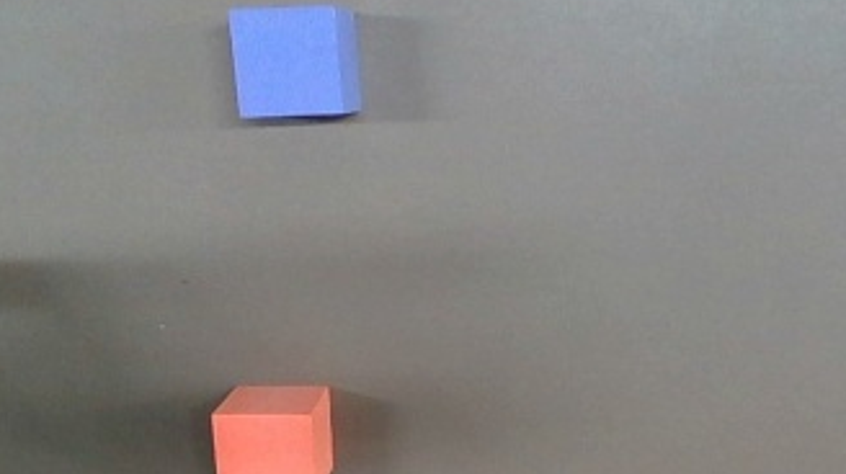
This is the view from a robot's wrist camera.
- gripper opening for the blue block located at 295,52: 6.8 cm.
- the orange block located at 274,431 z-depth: 62.1 cm.
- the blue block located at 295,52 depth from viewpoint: 56.3 cm.
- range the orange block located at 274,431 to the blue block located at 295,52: 22.9 cm.
